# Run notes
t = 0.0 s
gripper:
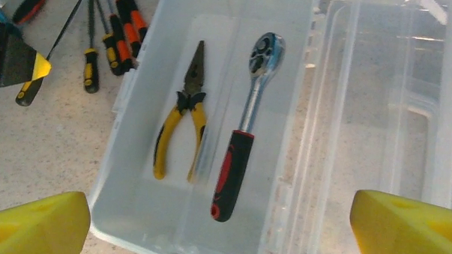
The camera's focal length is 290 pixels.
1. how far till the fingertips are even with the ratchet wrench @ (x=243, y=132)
118 mm
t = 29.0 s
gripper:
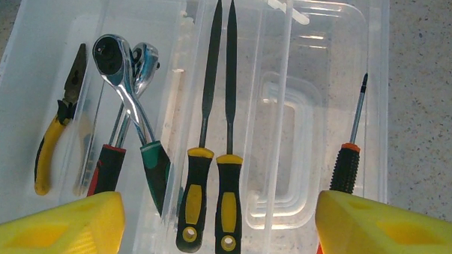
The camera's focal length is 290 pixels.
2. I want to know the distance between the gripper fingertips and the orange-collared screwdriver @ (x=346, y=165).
117 mm
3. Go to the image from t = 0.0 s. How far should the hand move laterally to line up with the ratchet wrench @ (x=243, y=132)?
20 mm to the right
